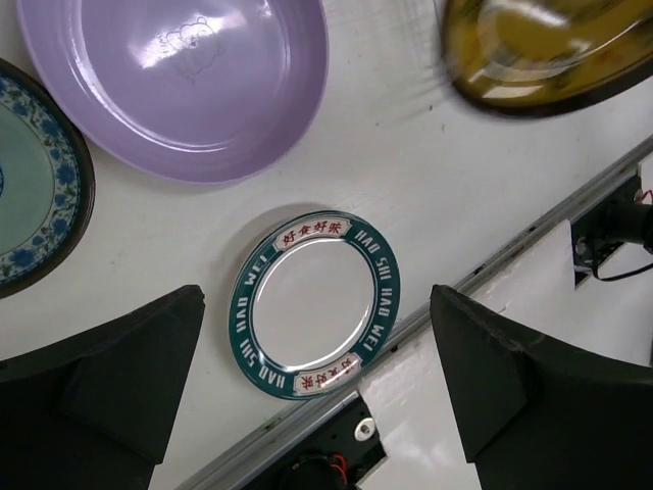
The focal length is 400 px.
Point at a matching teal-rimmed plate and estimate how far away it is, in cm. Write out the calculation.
Pixel: (313, 310)
Edge pixels: (244, 373), (381, 236)
Span in pixels = √((381 − 244)² + (373 − 236)²) = 194 px
Physical span ≈ 17.7 cm
Depth = focal length × physical span / span in pixels = 400 × 17.7 / 194 = 36.5 cm
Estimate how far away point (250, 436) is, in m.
0.39
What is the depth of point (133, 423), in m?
0.10
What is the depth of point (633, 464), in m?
0.05
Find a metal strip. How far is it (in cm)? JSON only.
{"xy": [230, 472], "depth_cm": 38.2}
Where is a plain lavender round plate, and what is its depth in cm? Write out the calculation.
Pixel: (196, 91)
Edge pixels: (50, 91), (322, 91)
Span in pixels = 322 − 50 = 272 px
Physical span ≈ 18.3 cm
Depth = focal length × physical span / span in pixels = 400 × 18.3 / 272 = 26.9 cm
